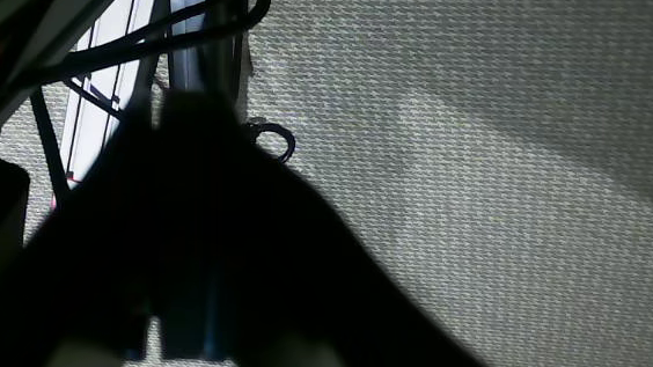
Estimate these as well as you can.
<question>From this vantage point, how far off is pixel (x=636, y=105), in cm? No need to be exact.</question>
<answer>50 centimetres</answer>
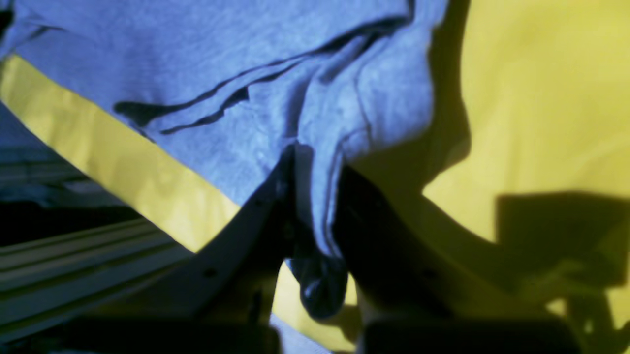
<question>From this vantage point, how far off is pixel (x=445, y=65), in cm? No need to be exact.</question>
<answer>10 centimetres</answer>
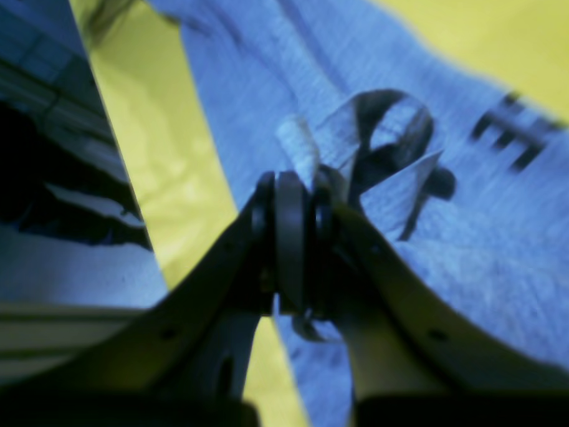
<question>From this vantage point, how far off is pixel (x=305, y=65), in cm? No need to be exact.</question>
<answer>26 centimetres</answer>
